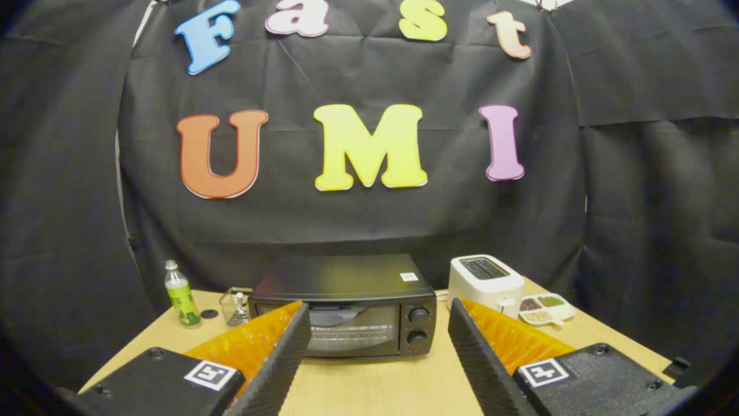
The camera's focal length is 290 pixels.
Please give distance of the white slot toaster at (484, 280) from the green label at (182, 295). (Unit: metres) 0.68 m
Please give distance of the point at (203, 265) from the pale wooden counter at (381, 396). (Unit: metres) 0.70 m
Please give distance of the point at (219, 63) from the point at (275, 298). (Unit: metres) 0.91 m
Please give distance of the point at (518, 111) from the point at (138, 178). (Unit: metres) 1.39 m
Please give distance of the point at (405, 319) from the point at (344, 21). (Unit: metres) 1.09 m
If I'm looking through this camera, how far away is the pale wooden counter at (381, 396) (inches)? 16 in
